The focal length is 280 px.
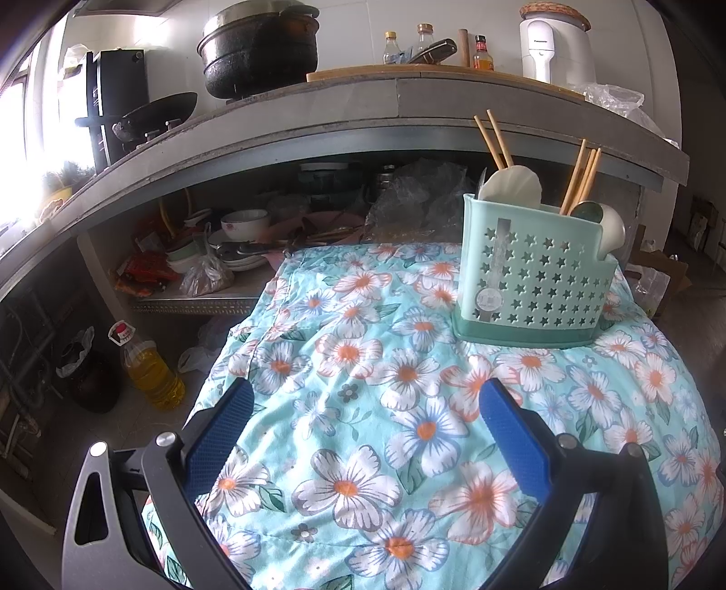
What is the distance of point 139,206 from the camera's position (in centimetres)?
73.5

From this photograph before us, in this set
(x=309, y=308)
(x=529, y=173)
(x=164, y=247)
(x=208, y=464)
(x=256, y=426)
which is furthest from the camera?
(x=164, y=247)

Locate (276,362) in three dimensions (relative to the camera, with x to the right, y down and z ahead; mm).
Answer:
(-89, 58, 272)

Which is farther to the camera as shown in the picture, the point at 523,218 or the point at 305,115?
the point at 305,115

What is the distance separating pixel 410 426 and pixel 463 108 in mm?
365

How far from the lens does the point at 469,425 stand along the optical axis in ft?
0.653

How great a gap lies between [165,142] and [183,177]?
8.7 cm

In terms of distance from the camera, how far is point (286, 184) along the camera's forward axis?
78.8cm

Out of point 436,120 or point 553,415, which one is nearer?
point 553,415

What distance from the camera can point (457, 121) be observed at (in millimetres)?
287

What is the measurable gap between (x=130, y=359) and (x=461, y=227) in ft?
3.293

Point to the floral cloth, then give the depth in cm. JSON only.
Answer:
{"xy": [363, 409], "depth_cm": 22.3}

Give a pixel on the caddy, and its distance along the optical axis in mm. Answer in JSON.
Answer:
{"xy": [536, 268], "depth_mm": 217}

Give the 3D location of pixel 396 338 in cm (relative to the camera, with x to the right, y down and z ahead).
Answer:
(3.3, 3.3, 28.1)

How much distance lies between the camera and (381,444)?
19.8cm

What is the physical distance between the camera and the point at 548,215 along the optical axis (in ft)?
0.621

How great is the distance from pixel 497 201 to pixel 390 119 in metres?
0.193

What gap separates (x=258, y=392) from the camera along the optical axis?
0.820ft

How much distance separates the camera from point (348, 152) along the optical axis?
0.376m
